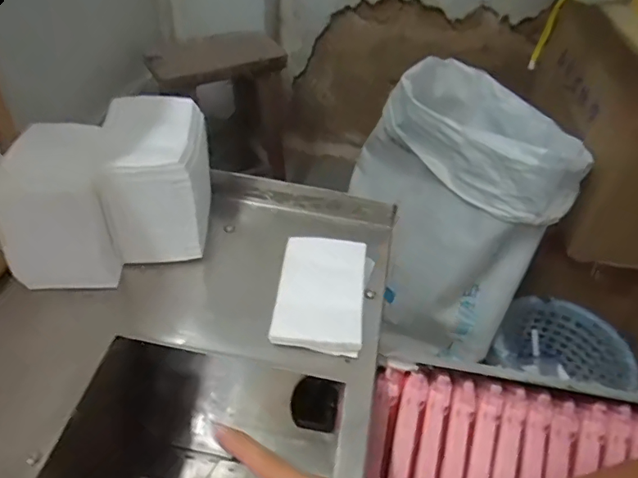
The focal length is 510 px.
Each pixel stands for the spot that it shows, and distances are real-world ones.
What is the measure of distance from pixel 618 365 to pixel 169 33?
1395mm

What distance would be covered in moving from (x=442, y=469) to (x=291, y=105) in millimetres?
1456

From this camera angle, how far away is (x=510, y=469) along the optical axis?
401 mm

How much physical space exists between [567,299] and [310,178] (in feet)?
3.27

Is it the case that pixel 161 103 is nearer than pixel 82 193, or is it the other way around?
pixel 82 193

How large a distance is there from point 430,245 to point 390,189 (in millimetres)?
126

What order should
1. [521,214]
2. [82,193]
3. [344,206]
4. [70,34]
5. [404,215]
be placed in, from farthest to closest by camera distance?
[70,34] → [404,215] → [521,214] → [344,206] → [82,193]

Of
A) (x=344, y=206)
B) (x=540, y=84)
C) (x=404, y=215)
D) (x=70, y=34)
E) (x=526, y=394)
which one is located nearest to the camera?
(x=526, y=394)

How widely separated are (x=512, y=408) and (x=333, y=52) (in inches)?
55.20

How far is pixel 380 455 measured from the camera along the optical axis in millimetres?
406

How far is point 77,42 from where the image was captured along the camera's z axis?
4.364 ft

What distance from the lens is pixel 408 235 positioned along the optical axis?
86.4 cm

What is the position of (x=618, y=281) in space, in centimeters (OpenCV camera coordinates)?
(59.6, 8.4, 101.4)

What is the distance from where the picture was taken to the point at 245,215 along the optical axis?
50.1 cm

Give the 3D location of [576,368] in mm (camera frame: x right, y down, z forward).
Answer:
(546, 276, 1085)

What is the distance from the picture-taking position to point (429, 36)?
59.60 inches

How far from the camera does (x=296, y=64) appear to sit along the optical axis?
162.2 centimetres

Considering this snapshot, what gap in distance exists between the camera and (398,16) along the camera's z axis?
149.2 centimetres

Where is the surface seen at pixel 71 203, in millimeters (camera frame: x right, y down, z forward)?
(-175, -25, 361)

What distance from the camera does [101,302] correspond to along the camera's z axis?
43.9cm

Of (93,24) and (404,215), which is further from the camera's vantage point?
(93,24)

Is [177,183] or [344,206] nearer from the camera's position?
[177,183]

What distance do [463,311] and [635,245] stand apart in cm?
33.7
